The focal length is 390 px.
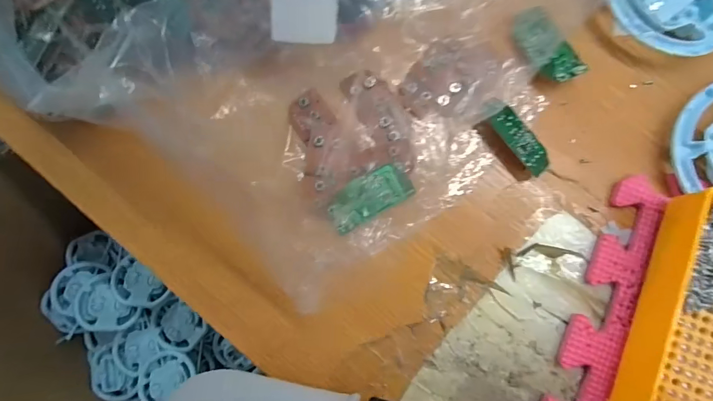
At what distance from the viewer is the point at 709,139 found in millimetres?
256

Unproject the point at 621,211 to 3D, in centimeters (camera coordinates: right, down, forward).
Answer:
(18.4, 0.7, 27.3)

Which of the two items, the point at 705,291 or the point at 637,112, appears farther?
the point at 637,112

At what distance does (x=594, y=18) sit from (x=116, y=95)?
314mm

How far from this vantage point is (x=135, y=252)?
269 mm

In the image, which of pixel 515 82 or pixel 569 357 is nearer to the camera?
pixel 569 357

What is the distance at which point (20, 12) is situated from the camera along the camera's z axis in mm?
252

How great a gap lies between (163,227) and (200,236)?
0.086 feet

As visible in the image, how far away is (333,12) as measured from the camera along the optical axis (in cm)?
23.8

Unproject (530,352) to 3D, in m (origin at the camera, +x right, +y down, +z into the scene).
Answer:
(0.115, 0.100, 0.260)

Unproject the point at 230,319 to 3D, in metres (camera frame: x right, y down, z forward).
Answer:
(-0.084, 0.080, 0.264)

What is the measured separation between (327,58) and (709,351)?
308 mm

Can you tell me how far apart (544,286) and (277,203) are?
0.188 metres

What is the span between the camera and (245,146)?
0.262 meters

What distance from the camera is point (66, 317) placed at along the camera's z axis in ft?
2.261

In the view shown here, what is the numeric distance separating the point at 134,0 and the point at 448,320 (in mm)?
296

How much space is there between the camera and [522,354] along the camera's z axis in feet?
0.852

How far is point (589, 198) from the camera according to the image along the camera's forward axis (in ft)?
0.889

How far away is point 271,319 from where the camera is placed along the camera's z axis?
0.262 m

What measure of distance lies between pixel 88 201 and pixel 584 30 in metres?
0.373
